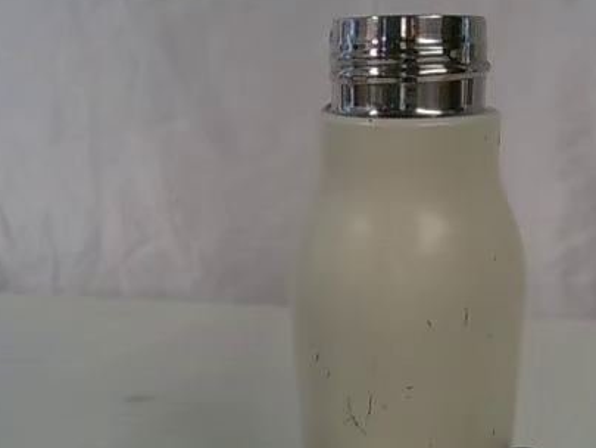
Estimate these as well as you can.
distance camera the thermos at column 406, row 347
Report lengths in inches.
about 5.0 in
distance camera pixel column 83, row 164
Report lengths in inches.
about 23.7 in
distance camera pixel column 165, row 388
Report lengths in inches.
about 16.1 in
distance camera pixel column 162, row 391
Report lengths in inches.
about 16.0 in
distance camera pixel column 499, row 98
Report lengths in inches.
about 19.2 in
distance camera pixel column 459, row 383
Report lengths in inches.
about 5.4 in
